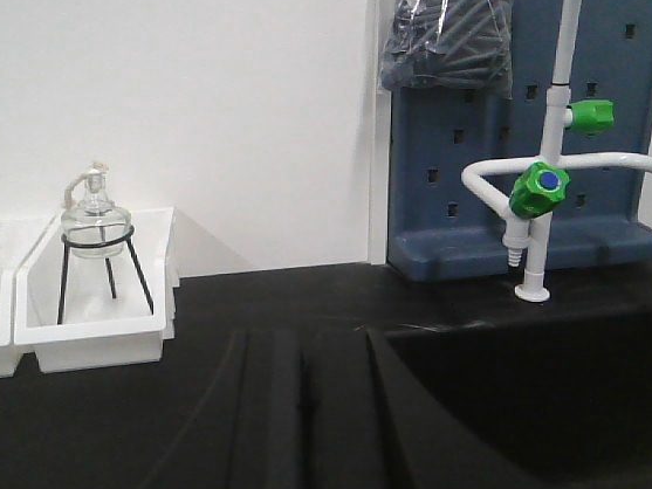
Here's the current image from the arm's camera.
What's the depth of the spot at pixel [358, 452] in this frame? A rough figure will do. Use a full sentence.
The depth of the spot at pixel [358, 452] is 8 cm.

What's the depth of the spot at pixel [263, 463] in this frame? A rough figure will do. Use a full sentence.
The depth of the spot at pixel [263, 463] is 8 cm.

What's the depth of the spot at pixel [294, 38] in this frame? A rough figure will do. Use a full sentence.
The depth of the spot at pixel [294, 38] is 76 cm.

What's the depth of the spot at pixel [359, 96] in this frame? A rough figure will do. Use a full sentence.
The depth of the spot at pixel [359, 96] is 81 cm.

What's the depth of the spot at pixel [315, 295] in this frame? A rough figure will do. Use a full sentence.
The depth of the spot at pixel [315, 295] is 80 cm.

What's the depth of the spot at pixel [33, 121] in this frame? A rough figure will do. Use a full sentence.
The depth of the spot at pixel [33, 121] is 74 cm.

